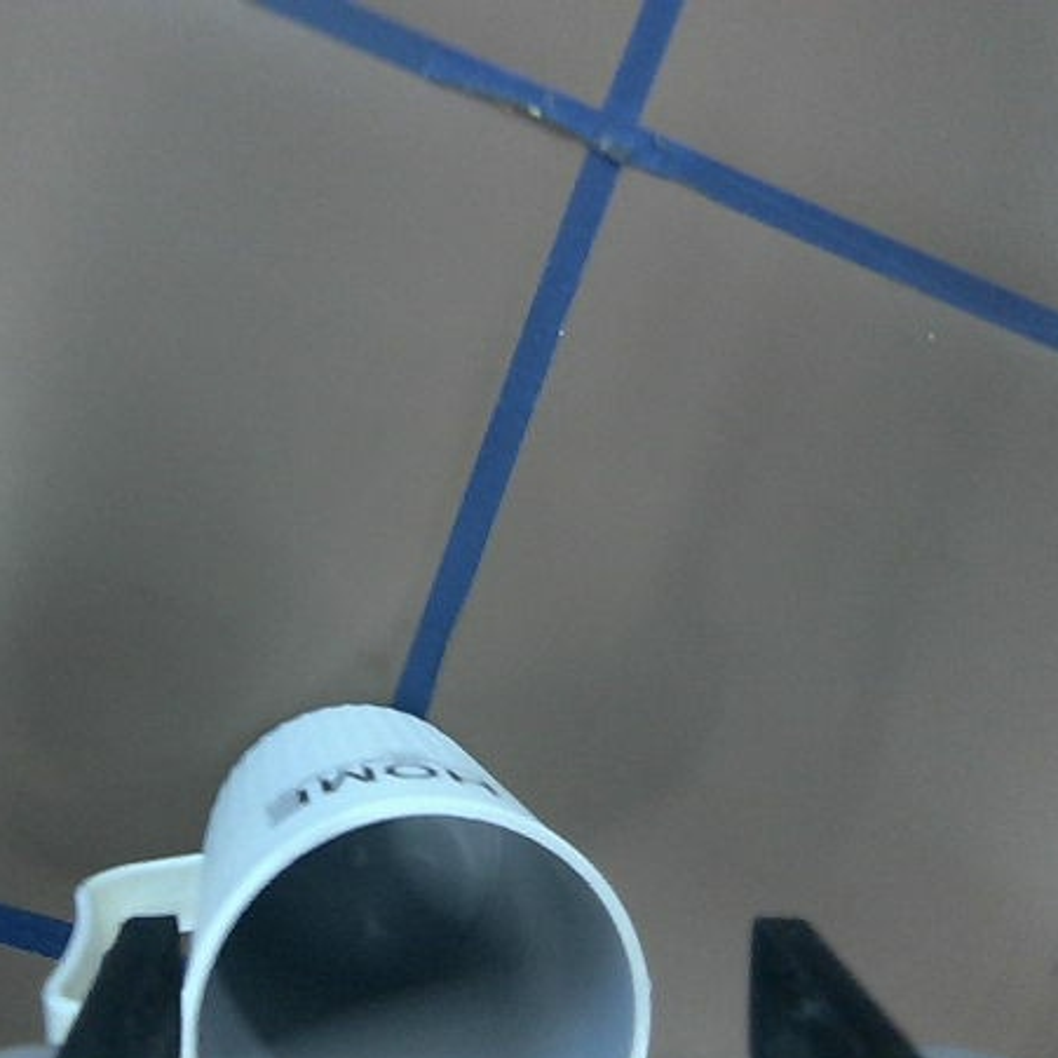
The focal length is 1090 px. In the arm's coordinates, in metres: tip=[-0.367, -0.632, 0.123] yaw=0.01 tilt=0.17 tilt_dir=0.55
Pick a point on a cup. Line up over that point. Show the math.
Cup: pixel (411, 960)
Where the gripper would land: (353, 773)
Error right in the picture ≈ 0.015 m
Error up in the picture ≈ -0.049 m
Picture right, in the arm's axes = (cos(yaw), sin(yaw)) = (cos(0.01), sin(0.01)) = (1.000, 0.010)
Picture up, in the arm's axes = (-sin(yaw), cos(yaw)) = (-0.010, 1.000)
Move = error right × picture right + error up × picture up = 0.015 × (1.000, 0.010) + (-0.049) × (-0.010, 1.000) = (0.015, -0.049) m
Goal = tip + move = (-0.367, -0.632) + (0.015, -0.049) = (-0.352, -0.681) m
Length of the move = √(0.015² + (-0.049)²) = 0.051 m
Already lined up (within 0.02 m)? 0.051 ≥ 0.02, so no
